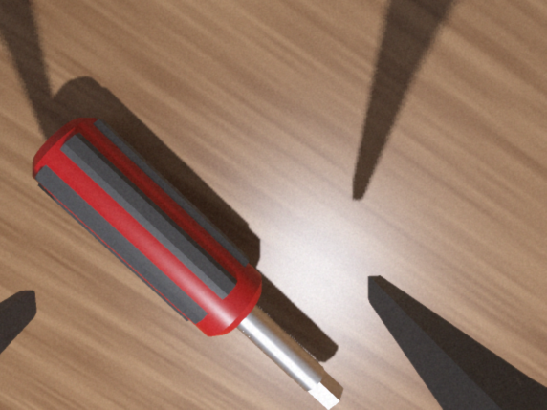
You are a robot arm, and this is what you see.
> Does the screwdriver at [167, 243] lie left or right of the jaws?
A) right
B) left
B
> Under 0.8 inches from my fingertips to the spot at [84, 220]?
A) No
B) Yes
A
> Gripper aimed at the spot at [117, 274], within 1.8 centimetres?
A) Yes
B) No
B
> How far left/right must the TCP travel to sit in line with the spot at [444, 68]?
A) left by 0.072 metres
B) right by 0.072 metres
B
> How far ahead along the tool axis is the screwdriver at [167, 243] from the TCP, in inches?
0.4 inches.
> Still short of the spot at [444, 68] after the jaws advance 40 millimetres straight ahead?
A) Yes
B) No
B
